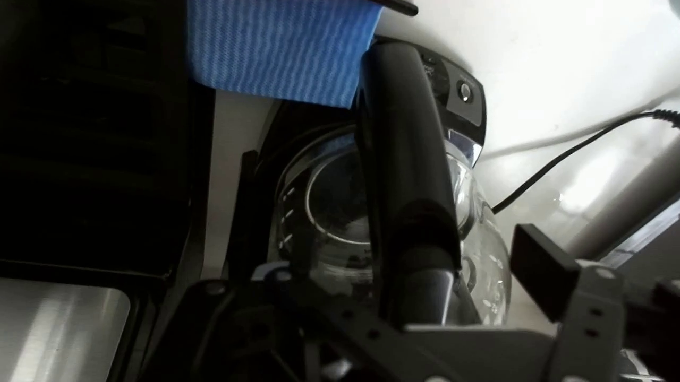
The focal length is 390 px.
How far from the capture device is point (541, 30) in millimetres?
276

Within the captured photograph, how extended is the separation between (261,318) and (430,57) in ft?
0.74

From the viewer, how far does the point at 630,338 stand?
10.4cm

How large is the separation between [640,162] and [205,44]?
15.44 inches

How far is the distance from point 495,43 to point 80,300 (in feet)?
1.09

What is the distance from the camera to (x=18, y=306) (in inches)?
9.57

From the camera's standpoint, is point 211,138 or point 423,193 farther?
point 211,138

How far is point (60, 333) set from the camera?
0.800ft

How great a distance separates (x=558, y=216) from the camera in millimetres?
416

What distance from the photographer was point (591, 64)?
0.30 meters

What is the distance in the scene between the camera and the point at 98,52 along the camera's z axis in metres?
0.24

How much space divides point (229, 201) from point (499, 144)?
0.25m

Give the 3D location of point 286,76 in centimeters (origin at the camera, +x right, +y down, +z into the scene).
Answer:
(-3.7, -7.7, 25.5)

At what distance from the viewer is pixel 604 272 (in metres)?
0.12

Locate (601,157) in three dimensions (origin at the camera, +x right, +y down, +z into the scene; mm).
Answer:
(240, -33, 361)

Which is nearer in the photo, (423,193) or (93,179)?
(423,193)

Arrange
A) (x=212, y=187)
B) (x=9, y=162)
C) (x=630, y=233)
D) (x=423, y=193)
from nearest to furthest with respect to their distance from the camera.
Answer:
1. (x=423, y=193)
2. (x=9, y=162)
3. (x=212, y=187)
4. (x=630, y=233)

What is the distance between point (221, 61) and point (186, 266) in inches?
7.77

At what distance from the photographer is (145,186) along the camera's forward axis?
0.31m

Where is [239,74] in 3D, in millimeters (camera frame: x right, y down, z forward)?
(-67, -79, 256)

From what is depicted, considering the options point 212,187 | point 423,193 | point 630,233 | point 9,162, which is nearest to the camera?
point 423,193

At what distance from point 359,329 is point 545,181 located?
0.35 metres
